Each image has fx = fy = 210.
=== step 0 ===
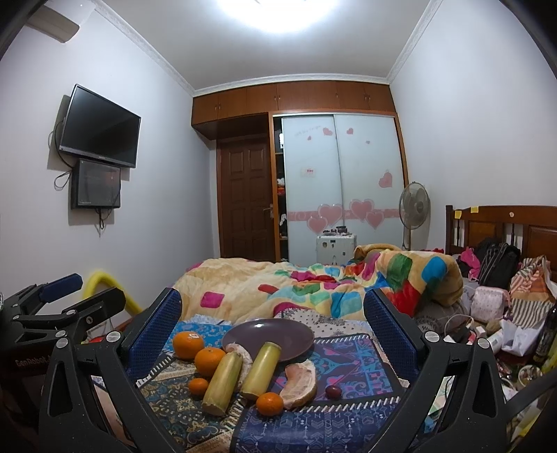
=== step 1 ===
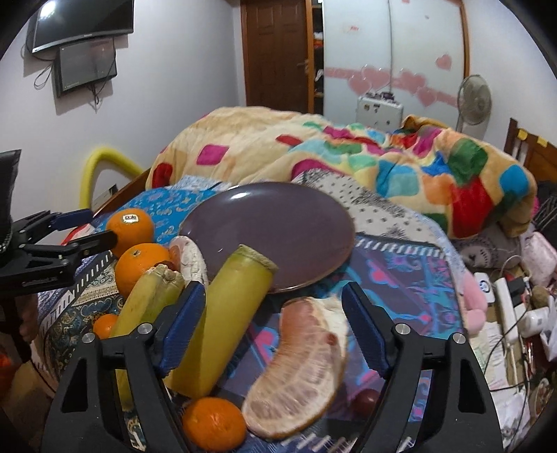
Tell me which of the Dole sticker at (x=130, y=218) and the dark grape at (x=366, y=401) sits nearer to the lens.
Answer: dark grape
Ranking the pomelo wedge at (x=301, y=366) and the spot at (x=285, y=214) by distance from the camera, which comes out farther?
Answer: spot at (x=285, y=214)
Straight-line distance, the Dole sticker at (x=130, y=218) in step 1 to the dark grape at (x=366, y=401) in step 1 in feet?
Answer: 0.9
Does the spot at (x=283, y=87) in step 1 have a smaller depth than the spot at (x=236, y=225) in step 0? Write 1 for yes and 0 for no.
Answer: 1
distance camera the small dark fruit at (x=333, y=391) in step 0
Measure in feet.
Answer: 0.8
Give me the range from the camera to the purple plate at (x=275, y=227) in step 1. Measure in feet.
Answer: 0.8
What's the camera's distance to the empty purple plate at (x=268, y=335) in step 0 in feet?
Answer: 1.5
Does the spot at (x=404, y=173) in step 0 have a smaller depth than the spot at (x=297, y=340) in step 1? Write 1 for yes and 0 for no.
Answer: 0
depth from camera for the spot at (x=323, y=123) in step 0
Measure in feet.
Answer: 7.2
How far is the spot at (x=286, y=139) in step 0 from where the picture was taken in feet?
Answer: 7.5
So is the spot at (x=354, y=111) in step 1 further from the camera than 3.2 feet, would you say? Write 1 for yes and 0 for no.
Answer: 1
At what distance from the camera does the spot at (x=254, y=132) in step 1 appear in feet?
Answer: 2.2
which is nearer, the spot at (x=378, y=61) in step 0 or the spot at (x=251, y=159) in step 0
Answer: spot at (x=378, y=61) in step 0
